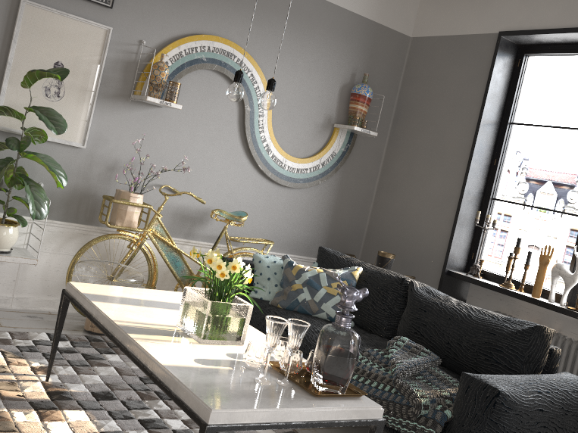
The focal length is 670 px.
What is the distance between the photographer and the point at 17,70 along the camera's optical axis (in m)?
3.99

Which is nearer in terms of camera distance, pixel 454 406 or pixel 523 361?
pixel 454 406

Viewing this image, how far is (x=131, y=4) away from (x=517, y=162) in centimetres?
3985

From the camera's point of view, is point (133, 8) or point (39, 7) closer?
point (39, 7)

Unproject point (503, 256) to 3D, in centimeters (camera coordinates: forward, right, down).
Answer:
(4108, 1300, 239)

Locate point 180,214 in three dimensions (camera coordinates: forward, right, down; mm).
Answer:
(4824, -782, -15)

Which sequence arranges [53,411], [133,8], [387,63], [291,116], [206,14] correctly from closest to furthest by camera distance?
[53,411] < [133,8] < [206,14] < [291,116] < [387,63]

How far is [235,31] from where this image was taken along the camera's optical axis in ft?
15.7

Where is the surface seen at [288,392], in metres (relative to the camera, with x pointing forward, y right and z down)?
(2.31, 0.00, 0.60)

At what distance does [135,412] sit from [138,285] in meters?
1.16

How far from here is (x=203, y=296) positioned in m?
2.83

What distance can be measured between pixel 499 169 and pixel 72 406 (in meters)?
3.54

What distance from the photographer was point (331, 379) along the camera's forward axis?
239 cm

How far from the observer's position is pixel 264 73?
500 cm

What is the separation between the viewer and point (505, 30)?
498cm

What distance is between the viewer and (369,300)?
411 centimetres

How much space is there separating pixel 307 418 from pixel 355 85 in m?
3.66

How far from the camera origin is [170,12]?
449 centimetres

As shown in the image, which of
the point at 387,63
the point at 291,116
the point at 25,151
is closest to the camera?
the point at 25,151

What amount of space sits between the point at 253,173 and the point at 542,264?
2151 mm

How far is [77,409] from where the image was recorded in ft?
9.67

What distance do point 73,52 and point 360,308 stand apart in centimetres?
241

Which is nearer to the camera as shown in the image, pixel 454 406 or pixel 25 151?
pixel 454 406
